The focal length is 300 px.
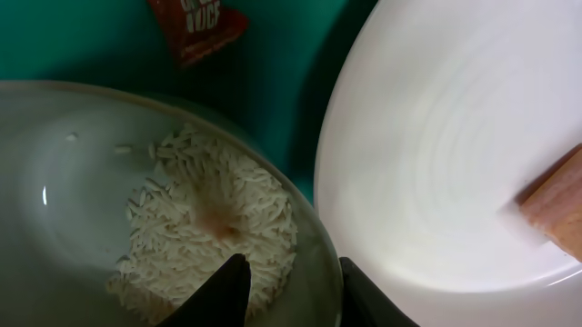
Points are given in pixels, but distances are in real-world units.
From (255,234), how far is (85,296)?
74mm

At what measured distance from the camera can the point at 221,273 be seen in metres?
0.077

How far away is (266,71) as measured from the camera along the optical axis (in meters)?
0.098

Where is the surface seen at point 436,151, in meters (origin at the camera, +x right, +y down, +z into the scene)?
(0.055, -0.005, 0.112)

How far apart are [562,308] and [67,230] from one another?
22.0 cm

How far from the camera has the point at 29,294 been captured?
104 millimetres

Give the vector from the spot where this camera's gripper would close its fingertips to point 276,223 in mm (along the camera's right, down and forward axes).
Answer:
(-4, -13, 7)

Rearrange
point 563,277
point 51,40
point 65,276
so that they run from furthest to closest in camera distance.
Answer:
point 563,277 → point 65,276 → point 51,40

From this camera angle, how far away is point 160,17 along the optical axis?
0.084m

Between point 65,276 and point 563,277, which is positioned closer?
point 65,276

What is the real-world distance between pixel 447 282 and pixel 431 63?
0.107 meters

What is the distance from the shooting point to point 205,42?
0.083m

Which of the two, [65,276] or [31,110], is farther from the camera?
[65,276]

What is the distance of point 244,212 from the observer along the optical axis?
10.3cm

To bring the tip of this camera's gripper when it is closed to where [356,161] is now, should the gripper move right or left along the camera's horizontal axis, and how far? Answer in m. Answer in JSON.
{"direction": "right", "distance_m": 0.025}

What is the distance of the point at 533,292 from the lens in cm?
14.7

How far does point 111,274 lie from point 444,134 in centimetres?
14.0

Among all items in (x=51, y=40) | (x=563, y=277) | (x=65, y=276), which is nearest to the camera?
(x=51, y=40)

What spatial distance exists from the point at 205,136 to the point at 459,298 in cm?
14.4

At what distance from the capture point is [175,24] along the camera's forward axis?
0.081 metres

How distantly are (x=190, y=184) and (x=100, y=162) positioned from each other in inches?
1.22

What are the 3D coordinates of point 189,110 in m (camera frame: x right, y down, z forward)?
(-0.033, -0.018, 0.096)

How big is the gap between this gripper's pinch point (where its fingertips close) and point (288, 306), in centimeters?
1.9

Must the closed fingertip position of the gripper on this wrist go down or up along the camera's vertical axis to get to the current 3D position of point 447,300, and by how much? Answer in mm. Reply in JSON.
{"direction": "down", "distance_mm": 33}

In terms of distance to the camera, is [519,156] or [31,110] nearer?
[31,110]

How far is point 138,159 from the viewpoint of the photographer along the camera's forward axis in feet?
0.323

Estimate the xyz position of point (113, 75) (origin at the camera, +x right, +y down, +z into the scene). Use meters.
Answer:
(-0.058, -0.029, 0.095)
